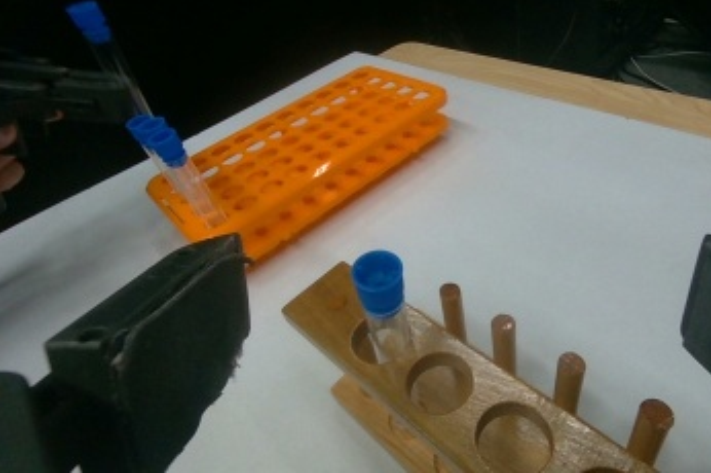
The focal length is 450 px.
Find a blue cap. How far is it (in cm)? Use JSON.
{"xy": [379, 270], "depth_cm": 14.6}
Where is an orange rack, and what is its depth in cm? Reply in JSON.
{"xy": [292, 165], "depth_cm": 34.7}
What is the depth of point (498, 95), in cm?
47.1
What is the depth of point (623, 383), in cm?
22.6
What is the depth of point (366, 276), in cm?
14.4
